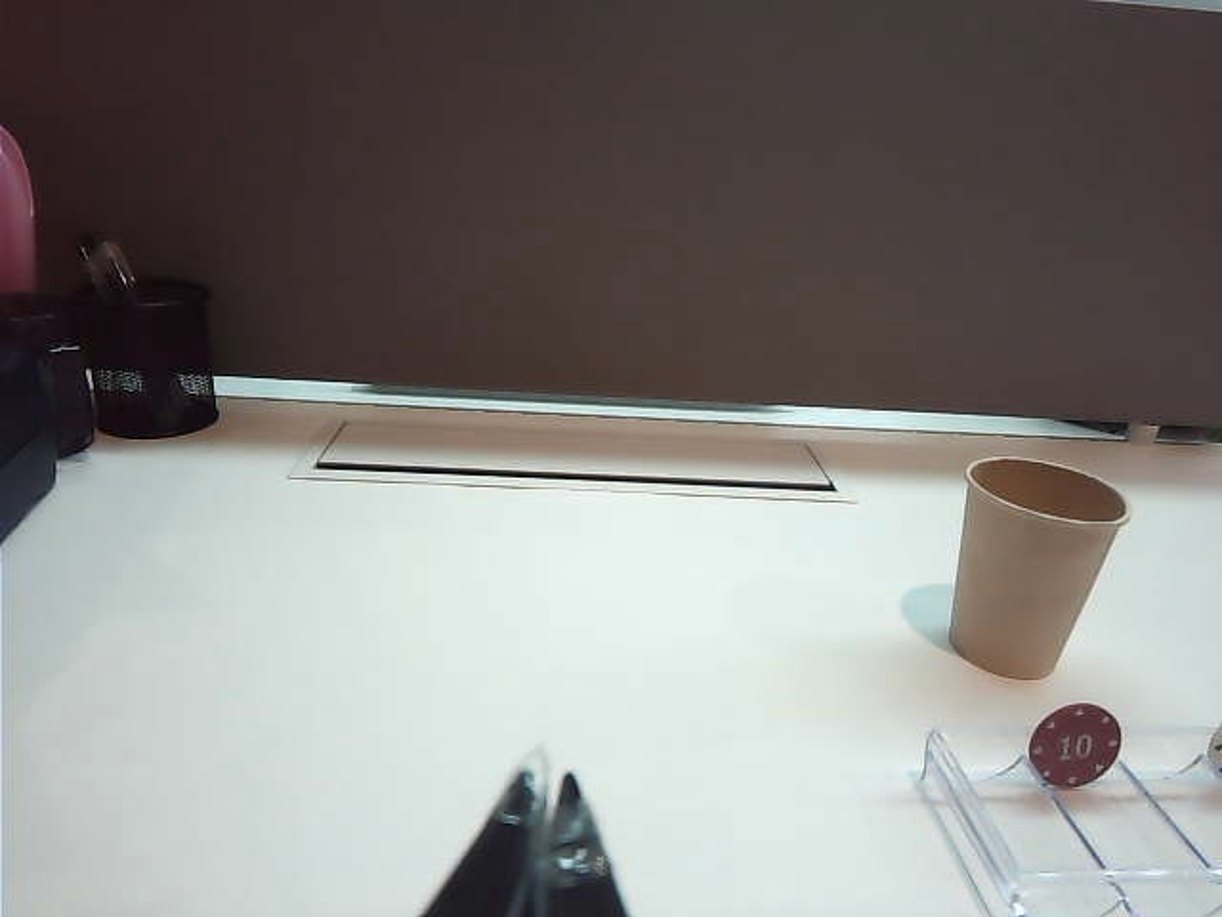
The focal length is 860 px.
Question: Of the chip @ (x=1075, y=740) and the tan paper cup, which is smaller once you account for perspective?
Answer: chip

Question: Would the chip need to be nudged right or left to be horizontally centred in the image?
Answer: left

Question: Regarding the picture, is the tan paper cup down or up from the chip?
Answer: up

